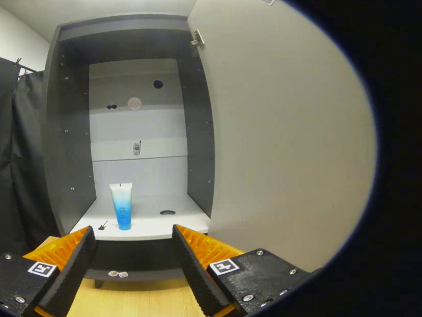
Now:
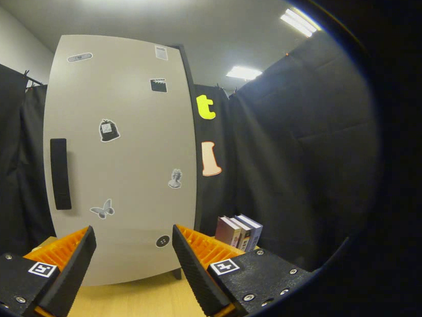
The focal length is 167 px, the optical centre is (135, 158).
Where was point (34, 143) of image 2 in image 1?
[28, 134]
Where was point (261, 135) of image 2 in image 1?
hidden
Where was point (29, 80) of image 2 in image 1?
[22, 68]
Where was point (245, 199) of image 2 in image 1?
hidden
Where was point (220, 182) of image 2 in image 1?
hidden
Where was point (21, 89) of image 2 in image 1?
[13, 78]
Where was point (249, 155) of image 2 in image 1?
hidden
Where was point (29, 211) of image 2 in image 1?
[26, 209]
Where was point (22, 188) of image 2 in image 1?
[17, 184]
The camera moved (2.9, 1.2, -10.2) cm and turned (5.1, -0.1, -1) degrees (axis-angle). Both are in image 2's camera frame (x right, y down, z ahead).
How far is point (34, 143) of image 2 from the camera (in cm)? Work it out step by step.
Same point in image 1: (28, 134)
Lens distortion: too large to triangulate
Depth: about 97.0 cm
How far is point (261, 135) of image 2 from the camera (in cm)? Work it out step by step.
Same point in image 1: hidden, so can't triangulate
Depth: about 98.8 cm
